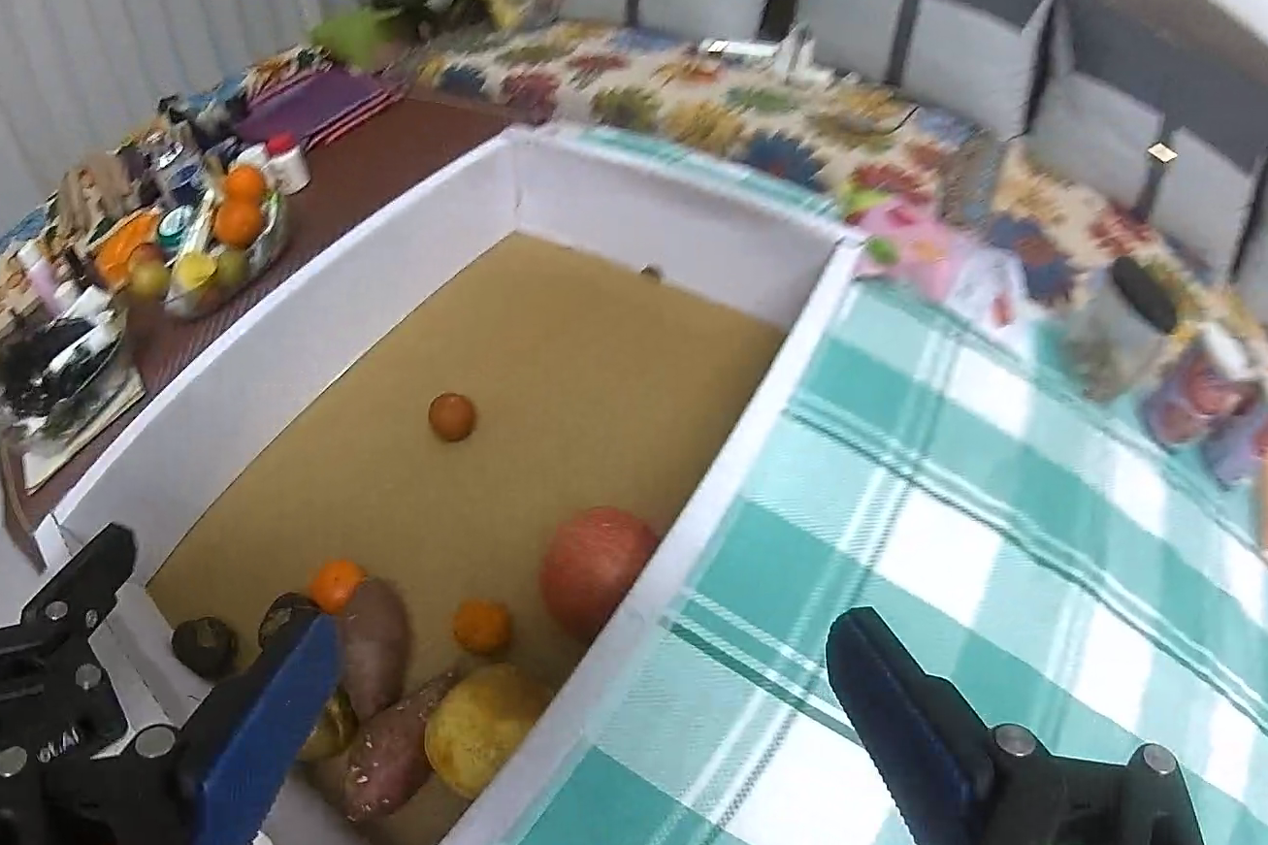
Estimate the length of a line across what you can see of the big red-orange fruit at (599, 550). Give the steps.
Real size: about 6.6 cm
Edge pixels: (554, 620), (624, 512)
Size in pixels = sqrt((624 - 554)^2 + (620 - 512)^2) = 129 px
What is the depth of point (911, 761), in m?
0.073
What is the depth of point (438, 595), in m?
0.332
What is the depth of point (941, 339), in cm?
44.1
